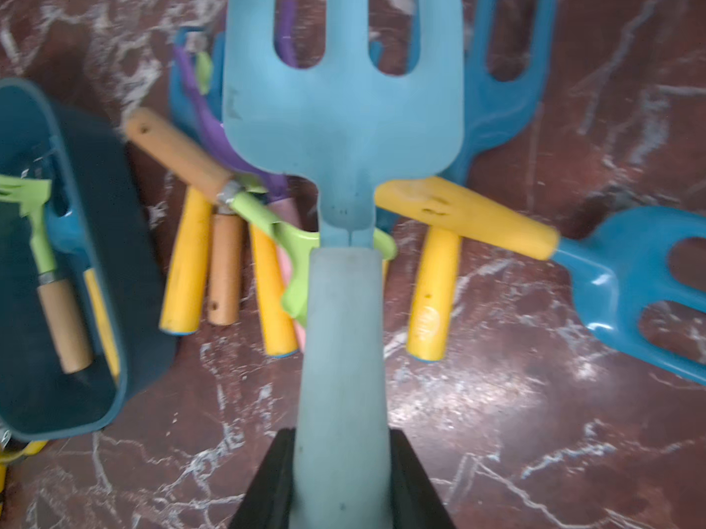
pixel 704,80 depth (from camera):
183 mm
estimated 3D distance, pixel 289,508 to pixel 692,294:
220 mm
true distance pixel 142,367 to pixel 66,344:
120 mm
